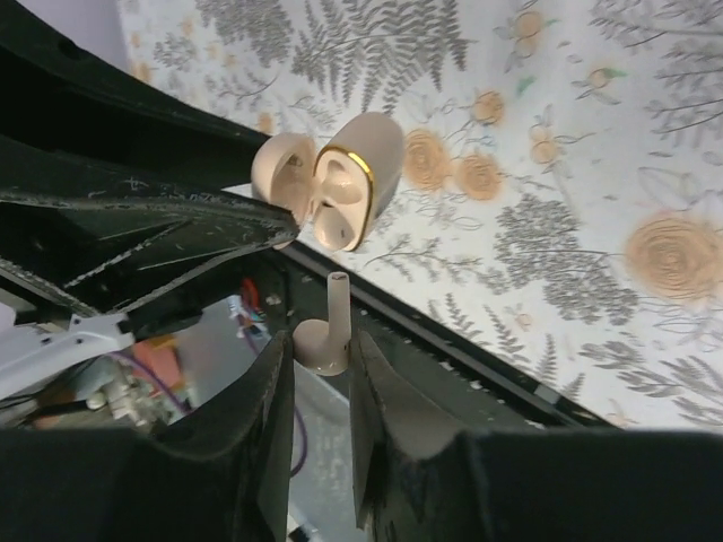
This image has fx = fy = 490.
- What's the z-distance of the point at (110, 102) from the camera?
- I'd say 5.8 in.
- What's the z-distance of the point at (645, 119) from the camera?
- I'd say 8.6 in.
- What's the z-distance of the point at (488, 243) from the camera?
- I'd say 11.9 in.
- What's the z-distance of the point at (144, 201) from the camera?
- I'd say 5.5 in.
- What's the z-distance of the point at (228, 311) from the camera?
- I'd say 25.5 in.
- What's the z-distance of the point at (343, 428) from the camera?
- I'd say 20.9 in.
